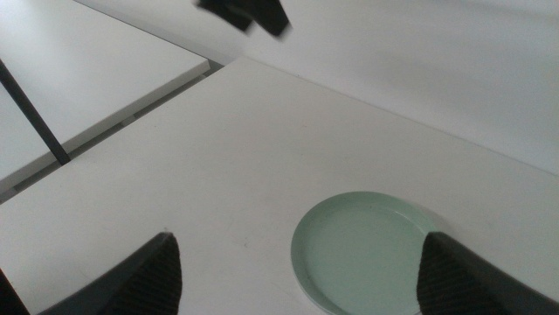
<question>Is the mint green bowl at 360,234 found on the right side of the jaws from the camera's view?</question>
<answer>Yes.</answer>
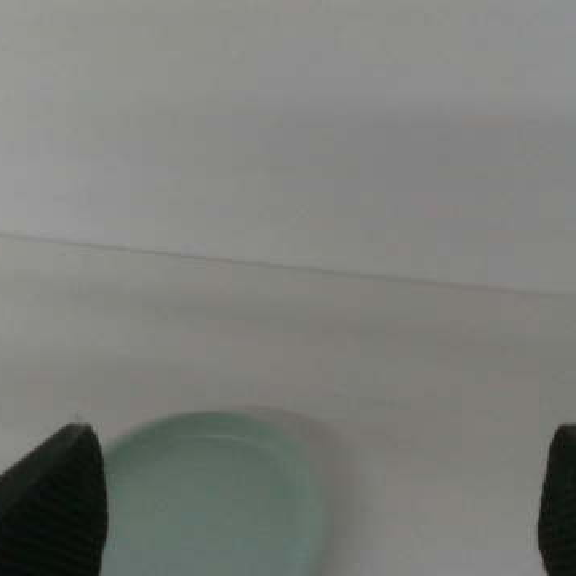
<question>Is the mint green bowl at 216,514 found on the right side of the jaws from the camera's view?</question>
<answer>No.</answer>
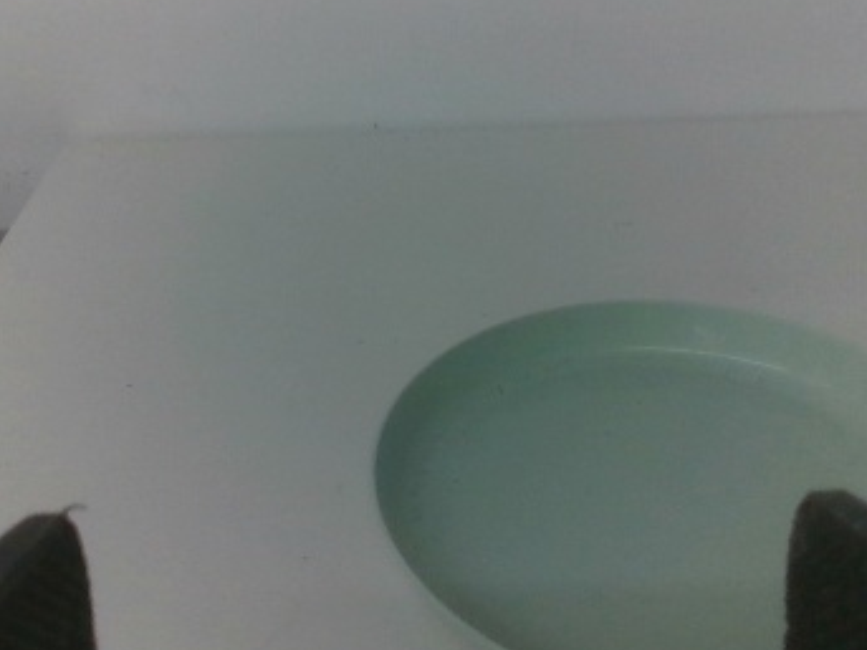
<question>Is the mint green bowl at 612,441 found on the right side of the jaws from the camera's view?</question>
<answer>Yes.</answer>
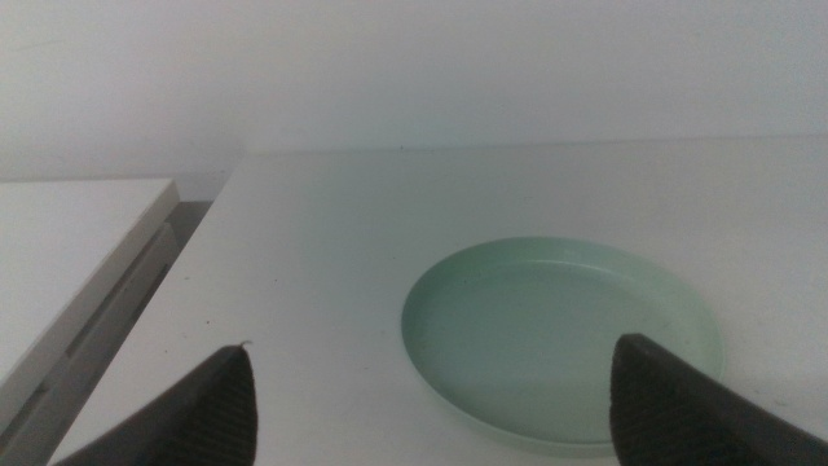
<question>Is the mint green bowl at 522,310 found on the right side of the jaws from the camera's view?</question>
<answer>Yes.</answer>
